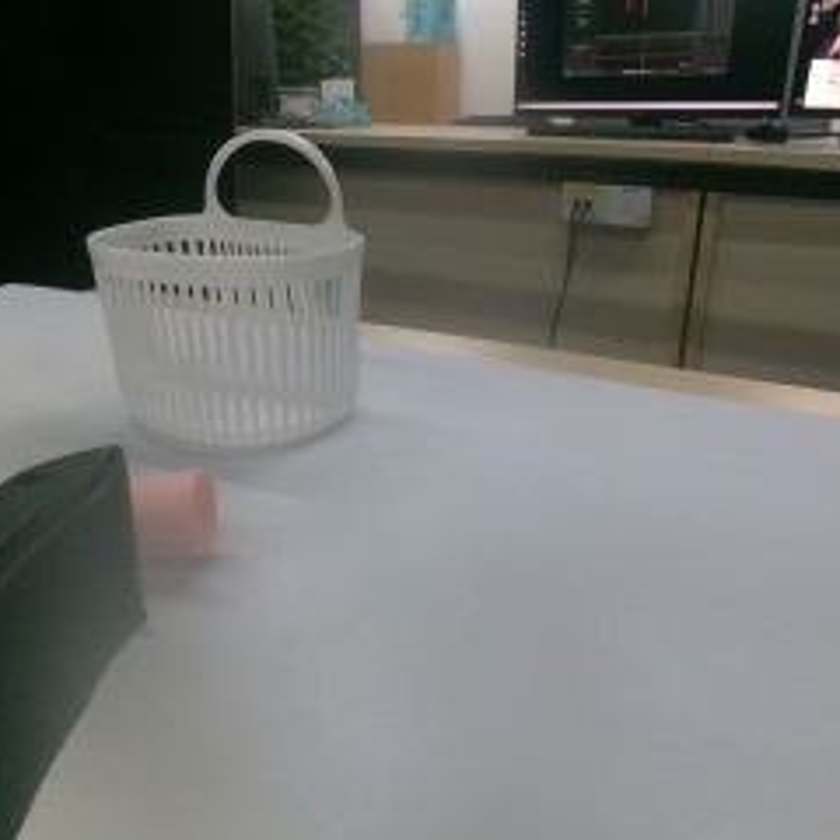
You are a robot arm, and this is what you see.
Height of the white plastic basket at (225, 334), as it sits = 0.093 metres.
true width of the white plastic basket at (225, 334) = 0.127 metres.
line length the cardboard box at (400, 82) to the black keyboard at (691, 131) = 1.206 metres.
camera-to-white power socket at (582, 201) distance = 1.484 metres.
